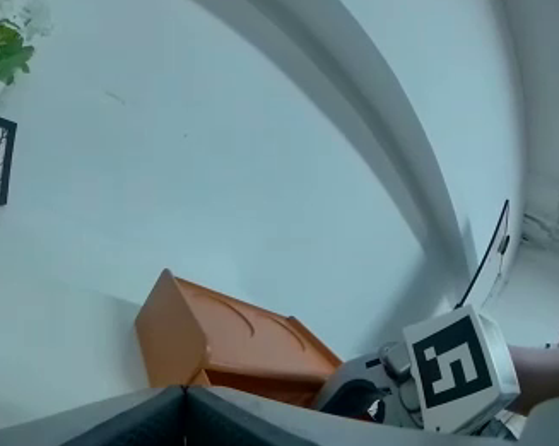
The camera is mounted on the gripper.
<question>Work out how far point (329, 168) is from the camera's viewpoint. No need to be exact.</question>
<answer>Roughly 1027mm</answer>
<question>Kindly provide the distance between point (258, 327) and point (349, 330). No need to be exact.</question>
<answer>Roughly 1306mm</answer>
<question>What's the length of the vector from point (296, 204) to point (152, 349)? No need to be exact.</question>
<answer>Roughly 761mm</answer>
<question>Which has the larger depth value, point (258, 327) or point (152, 349)?</question>
<answer>Point (258, 327)</answer>
<question>depth of point (130, 339)
No need to be exact.</question>
<answer>Roughly 277mm</answer>
